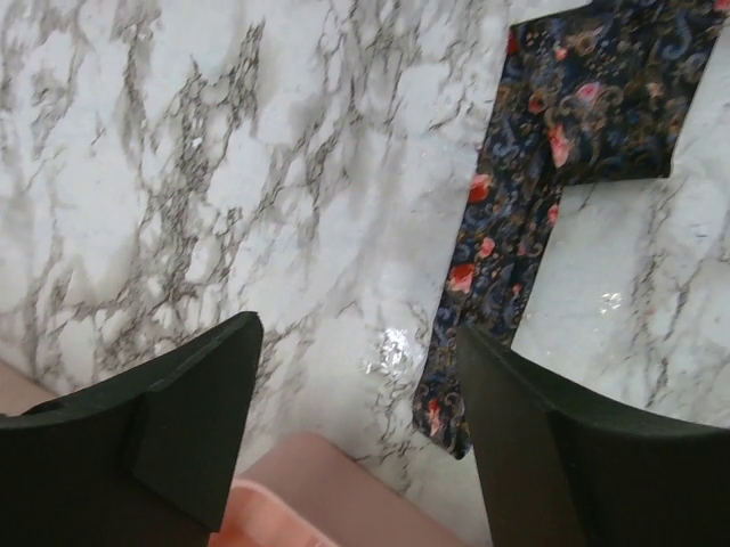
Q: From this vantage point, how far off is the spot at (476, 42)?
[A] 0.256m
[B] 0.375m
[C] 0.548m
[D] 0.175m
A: [A] 0.256m
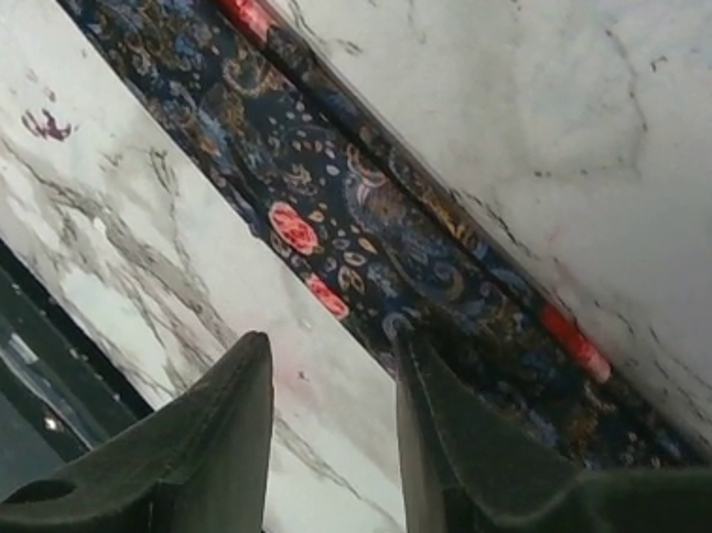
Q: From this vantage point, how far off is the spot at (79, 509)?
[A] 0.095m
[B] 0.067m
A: [B] 0.067m
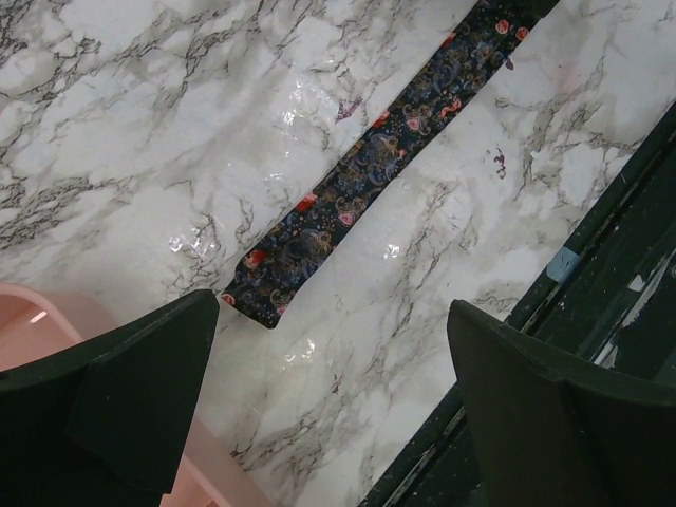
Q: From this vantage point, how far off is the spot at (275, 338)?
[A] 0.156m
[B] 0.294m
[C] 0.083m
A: [B] 0.294m
